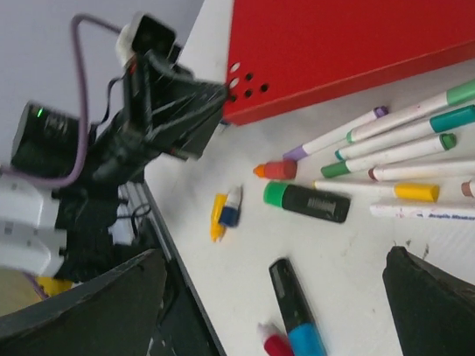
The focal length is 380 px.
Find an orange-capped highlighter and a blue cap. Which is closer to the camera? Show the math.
Orange-capped highlighter: at (278, 170), depth ≈ 39.1 cm
Blue cap: at (306, 345), depth ≈ 32.4 cm
Comparison: 32.4 < 39.1
Closer to the camera: blue cap
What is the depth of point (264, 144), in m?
0.447
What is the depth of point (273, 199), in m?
0.392
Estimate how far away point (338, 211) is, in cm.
33.0
